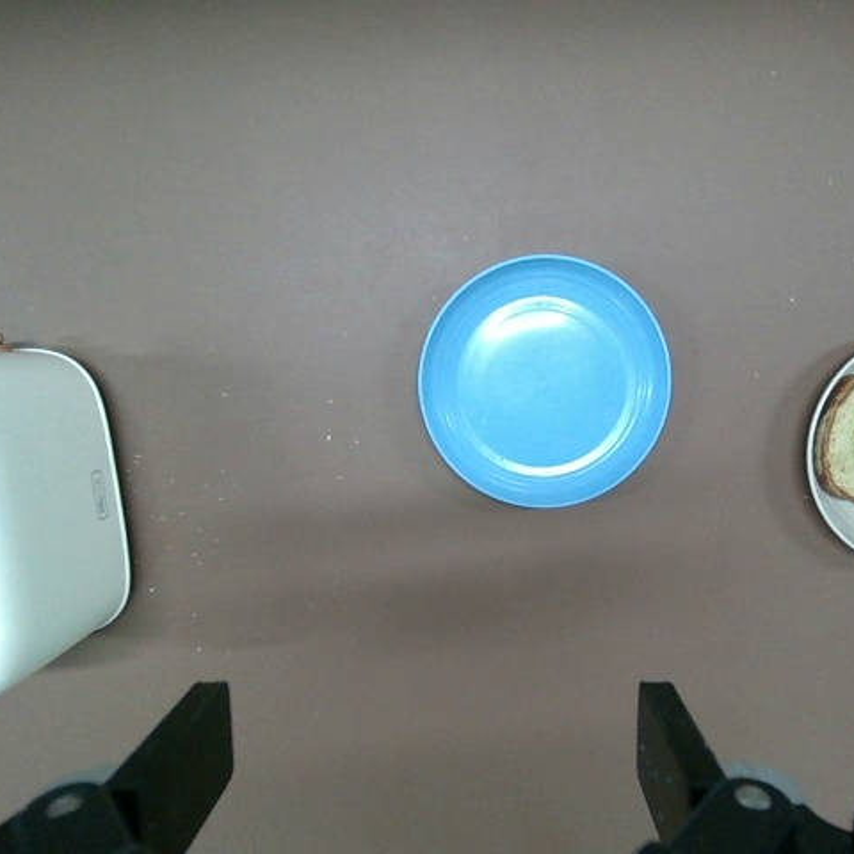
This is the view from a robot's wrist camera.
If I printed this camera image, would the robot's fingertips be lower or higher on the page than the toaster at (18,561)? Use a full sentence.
The robot's fingertips are lower in the camera image.
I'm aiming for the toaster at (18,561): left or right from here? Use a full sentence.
Aligning the TCP with the toaster at (18,561) requires a shift to the left.
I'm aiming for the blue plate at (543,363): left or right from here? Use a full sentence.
Aligning the TCP with the blue plate at (543,363) requires a shift to the right.
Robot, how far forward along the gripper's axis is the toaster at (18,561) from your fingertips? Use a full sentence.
The forward offset of the toaster at (18,561) from the gripper's fingertips along the approach axis is 26.1 cm.
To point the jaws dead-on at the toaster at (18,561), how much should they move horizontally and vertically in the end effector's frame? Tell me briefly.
Go 28.0 cm to the left and 4.0 cm down.
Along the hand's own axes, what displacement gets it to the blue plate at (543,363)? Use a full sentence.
It's 6.0 cm to the right, 8.5 cm up and 40.3 cm forward.
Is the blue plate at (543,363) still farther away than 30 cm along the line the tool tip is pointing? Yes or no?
Yes
